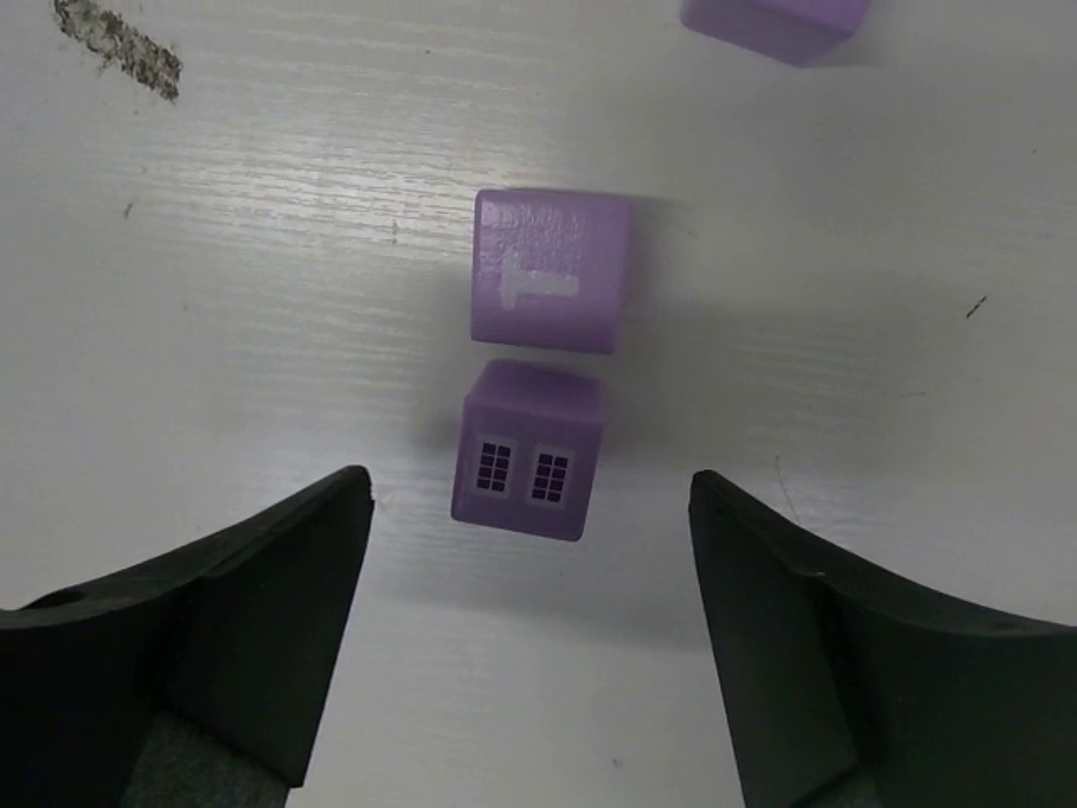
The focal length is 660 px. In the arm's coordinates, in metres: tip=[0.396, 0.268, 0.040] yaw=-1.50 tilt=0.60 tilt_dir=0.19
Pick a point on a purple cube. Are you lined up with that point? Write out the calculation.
Purple cube: at (532, 419)
Spot straight below the gripper: (527, 483)
Offset right in the image ~ 0.002 m
Offset up in the image ~ 0.017 m
Image right, in the arm's axes = (cos(yaw), sin(yaw)) = (cos(-1.50), sin(-1.50)) = (0.071, -0.997)
Image up, in the arm's axes = (-sin(yaw), cos(yaw)) = (0.997, 0.071)
Move = offset right * image right + offset up * image up = 0.002 * (0.071, -0.997) + 0.017 * (0.997, 0.071) = (0.017, -0.001) m
Target = tip + move = (0.396, 0.268) + (0.017, -0.001) = (0.413, 0.267) m
Length of the move = sqrt(0.017**2 + (-0.001)**2) = 0.017 m
Lined up (within 0.02 m)? 0.017 < 0.02, so yes
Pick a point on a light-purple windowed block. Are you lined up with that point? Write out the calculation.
Light-purple windowed block: at (795, 32)
Spot straight below the gripper: (527, 483)
Offset right in the image ~ 0.051 m
Offset up in the image ~ 0.091 m
Image right, in the arm's axes = (cos(yaw), sin(yaw)) = (cos(-1.50), sin(-1.50)) = (0.071, -0.997)
Image up, in the arm's axes = (-sin(yaw), cos(yaw)) = (0.997, 0.071)
Move = offset right * image right + offset up * image up = 0.051 * (0.071, -0.997) + 0.091 * (0.997, 0.071) = (0.094, -0.044) m
Target = tip + move = (0.396, 0.268) + (0.094, -0.044) = (0.490, 0.224) m
Length of the move = sqrt(0.094**2 + (-0.044)**2) = 0.104 m
Lined up (within 0.02 m)? 0.104 >= 0.02, so no
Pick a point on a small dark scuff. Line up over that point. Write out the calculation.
Small dark scuff: at (103, 42)
Spot straight below the gripper: (527, 483)
Offset right in the image ~ -0.096 m
Offset up in the image ~ 0.096 m
Image right, in the arm's axes = (cos(yaw), sin(yaw)) = (cos(-1.50), sin(-1.50)) = (0.071, -0.997)
Image up, in the arm's axes = (-sin(yaw), cos(yaw)) = (0.997, 0.071)
Move = offset right * image right + offset up * image up = -0.096 * (0.071, -0.997) + 0.096 * (0.997, 0.071) = (0.089, 0.103) m
Target = tip + move = (0.396, 0.268) + (0.089, 0.103) = (0.485, 0.371) m
Length of the move = sqrt(0.089**2 + 0.103**2) = 0.136 m
Lined up before moving (within 0.02 m)? 0.136 >= 0.02, so no
